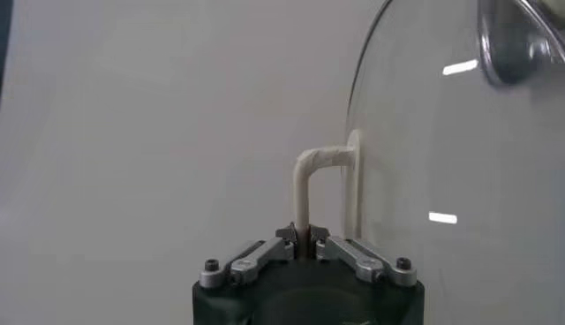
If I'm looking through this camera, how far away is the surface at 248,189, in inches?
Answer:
23.8 in
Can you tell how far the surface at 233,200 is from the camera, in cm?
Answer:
60.9 cm
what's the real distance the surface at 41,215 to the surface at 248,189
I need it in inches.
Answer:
20.3 in
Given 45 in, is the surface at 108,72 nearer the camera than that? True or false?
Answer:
True
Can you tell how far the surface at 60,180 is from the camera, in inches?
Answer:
26.7 in
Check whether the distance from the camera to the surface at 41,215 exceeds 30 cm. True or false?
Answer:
True
